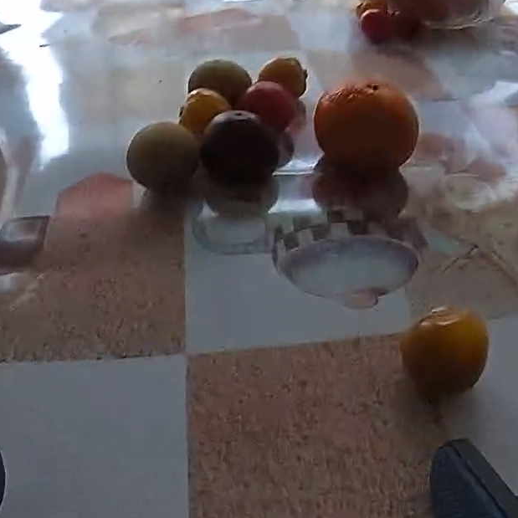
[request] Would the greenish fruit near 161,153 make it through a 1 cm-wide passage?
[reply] No.
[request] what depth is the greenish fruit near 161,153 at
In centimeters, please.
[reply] 18 cm.
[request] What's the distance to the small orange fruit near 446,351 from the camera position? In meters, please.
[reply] 0.12 m.
